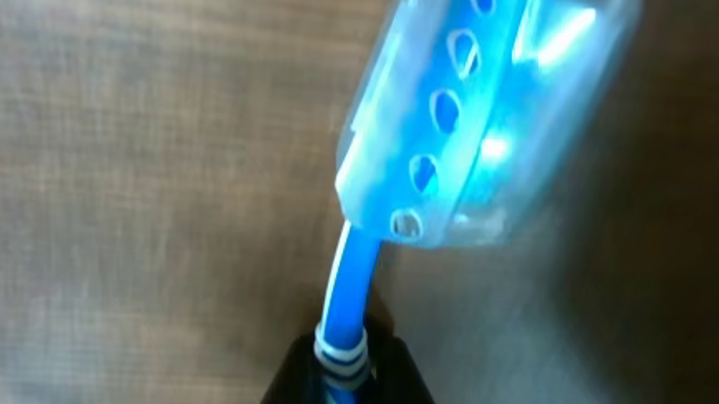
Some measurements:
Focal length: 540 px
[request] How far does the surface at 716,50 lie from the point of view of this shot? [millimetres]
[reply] 71 mm
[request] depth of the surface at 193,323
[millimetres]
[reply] 97 mm
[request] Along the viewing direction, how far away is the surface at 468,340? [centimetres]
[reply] 10.3 cm
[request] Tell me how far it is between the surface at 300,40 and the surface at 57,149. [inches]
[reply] 1.5 in
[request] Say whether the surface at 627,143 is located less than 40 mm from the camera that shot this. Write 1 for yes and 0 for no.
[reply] 0
